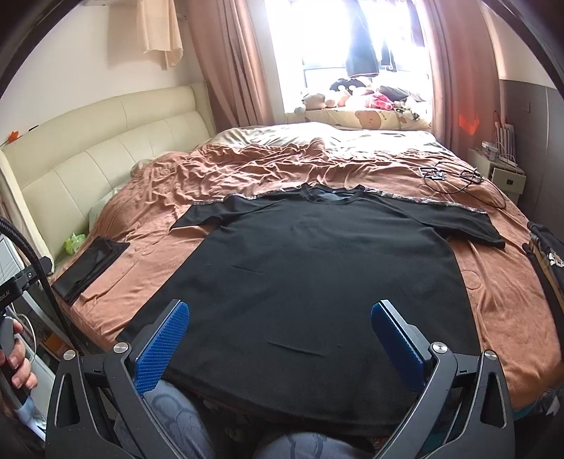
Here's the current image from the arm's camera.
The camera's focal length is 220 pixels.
Input: What's the z-distance of pixel (455, 160) from the camera (cm)?
Output: approx. 71.5 cm
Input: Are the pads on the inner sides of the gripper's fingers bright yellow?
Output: No, the pads on the gripper's fingers are blue.
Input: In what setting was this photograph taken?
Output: The photograph was taken in a bedroom, facing a large bed.
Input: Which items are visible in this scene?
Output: A dark garment, rumpled sheets, a dark cable, a smaller piece of dark fabric, curtains and a pile of soft items by the window are visible.
Input: Which has the larger distance to the camera, pixel (405, 189) or pixel (373, 230)?
Output: pixel (405, 189)
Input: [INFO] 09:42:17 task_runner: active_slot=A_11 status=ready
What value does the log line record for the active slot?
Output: The log line records the active slot as A_11.
Input: Is the point at (317, 268) further back in the scene than pixel (130, 267)? (Y/N)
Output: N
